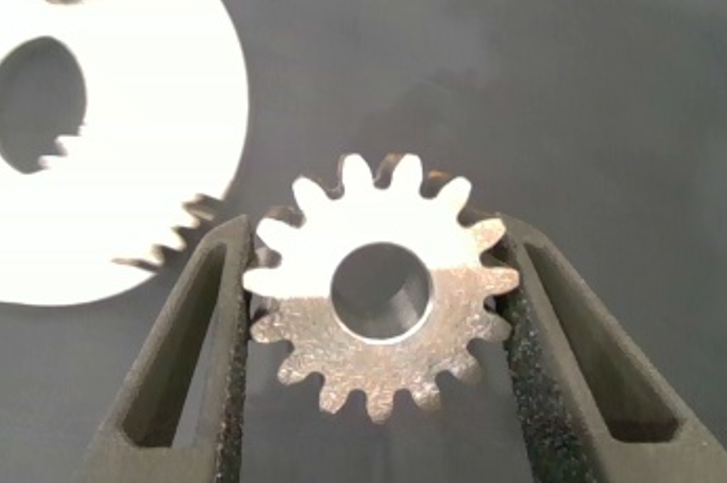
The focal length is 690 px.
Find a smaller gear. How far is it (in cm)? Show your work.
Pixel: (377, 360)
Edges: (350, 155), (404, 388)
Size in the image = √((404 − 350)² + (388 − 155)²) = 239 px
Physical size ≈ 3.7 cm
Distance = focal length × physical size / size in the image = 690 × 3.7 / 239 = 10.7 cm
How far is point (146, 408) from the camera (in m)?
0.082
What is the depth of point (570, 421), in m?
0.083
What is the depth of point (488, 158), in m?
0.224
